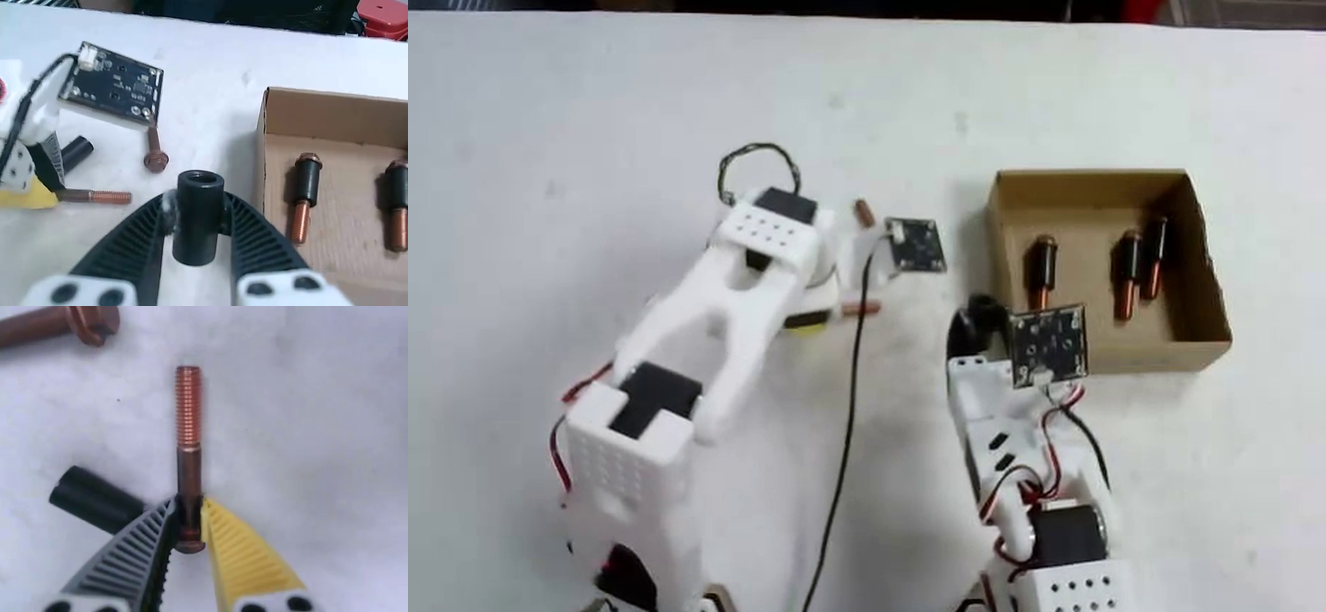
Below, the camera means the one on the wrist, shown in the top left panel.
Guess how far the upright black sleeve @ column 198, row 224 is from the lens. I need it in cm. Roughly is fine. 12 cm.
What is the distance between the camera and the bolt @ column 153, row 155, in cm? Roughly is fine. Looks like 24 cm.
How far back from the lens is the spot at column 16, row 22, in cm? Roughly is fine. It's 43 cm away.
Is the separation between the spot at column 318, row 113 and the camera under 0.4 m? Yep
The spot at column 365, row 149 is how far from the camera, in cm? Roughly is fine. Approximately 26 cm.
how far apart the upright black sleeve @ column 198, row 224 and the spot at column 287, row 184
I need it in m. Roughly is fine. About 0.13 m apart.
